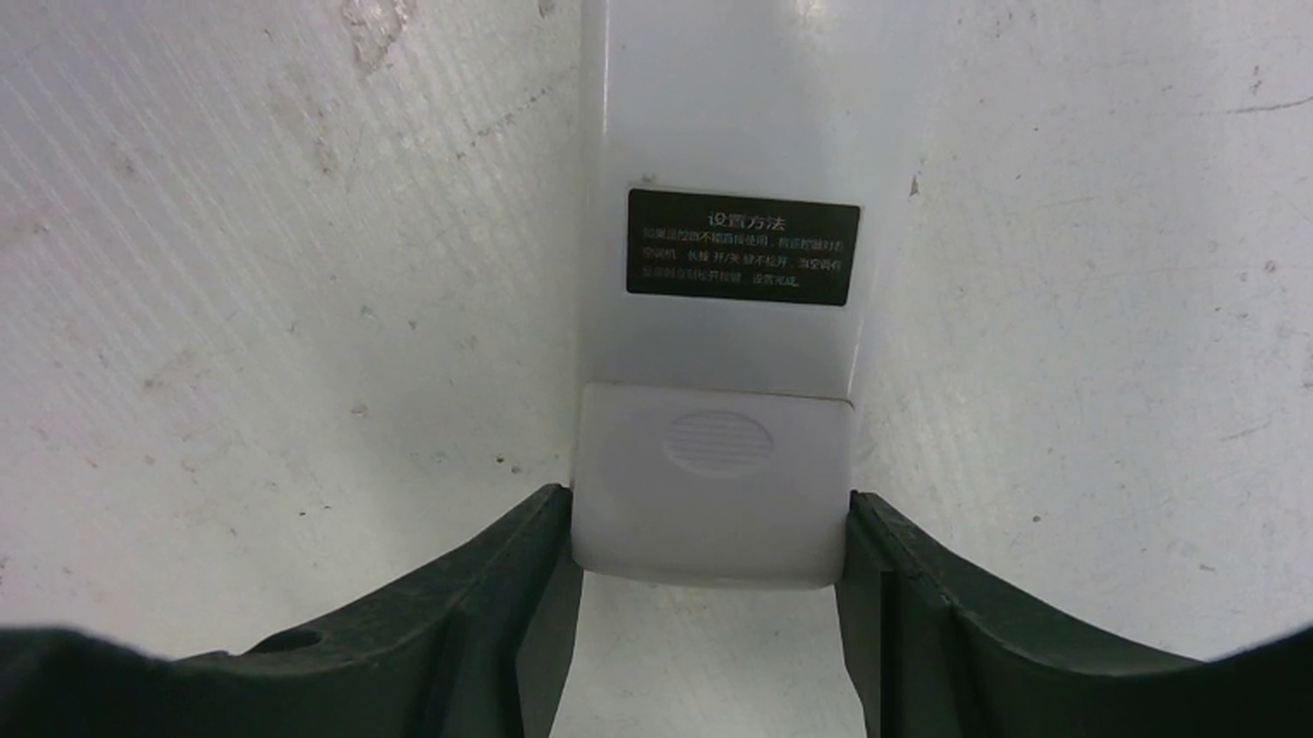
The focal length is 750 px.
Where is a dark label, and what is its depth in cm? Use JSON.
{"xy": [714, 244], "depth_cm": 12.2}
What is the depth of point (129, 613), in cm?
16.7
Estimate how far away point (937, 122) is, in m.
0.132
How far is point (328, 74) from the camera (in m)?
0.124
